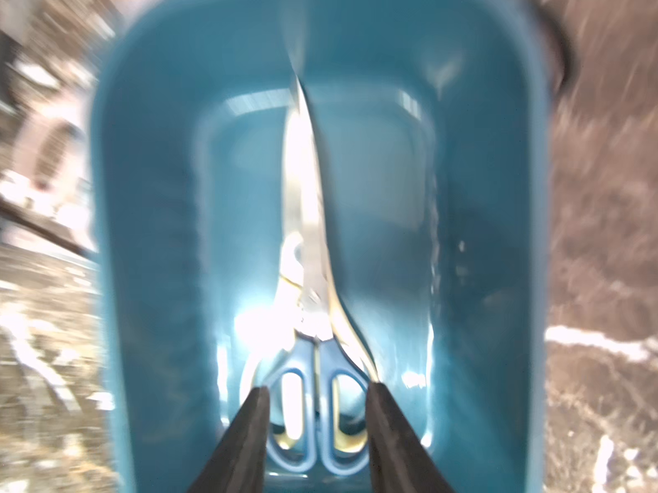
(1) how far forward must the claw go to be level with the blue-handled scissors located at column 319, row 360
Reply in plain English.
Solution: About 61 millimeters, forward only.
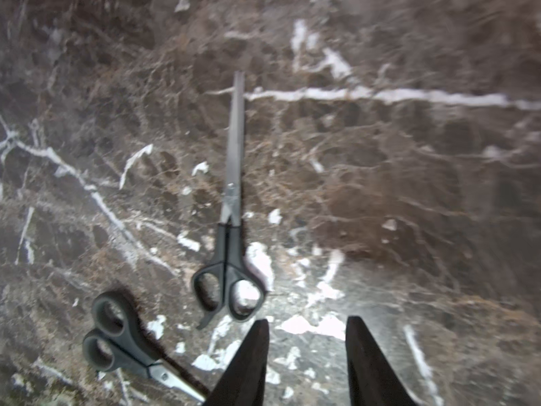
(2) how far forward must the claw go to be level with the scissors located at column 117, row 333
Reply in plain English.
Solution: About 49 millimeters, forward only.
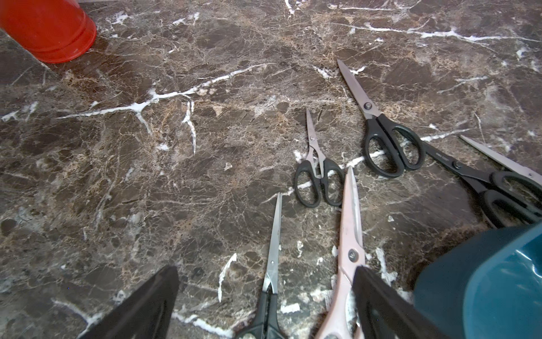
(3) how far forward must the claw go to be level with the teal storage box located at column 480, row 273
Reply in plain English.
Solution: About 27 millimeters, forward only.
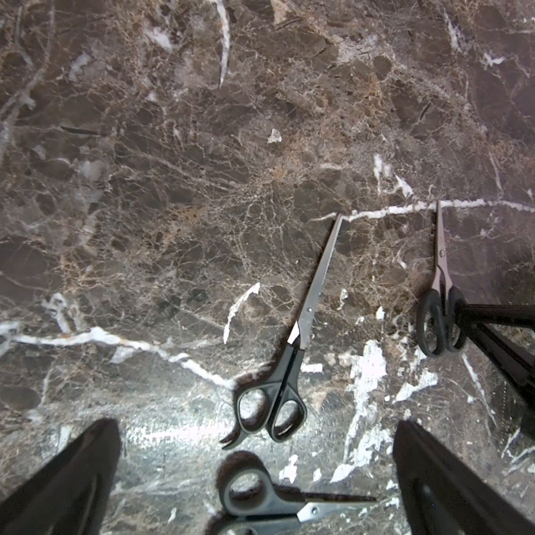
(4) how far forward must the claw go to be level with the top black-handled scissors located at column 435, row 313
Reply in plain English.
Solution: About 143 millimeters, forward only.
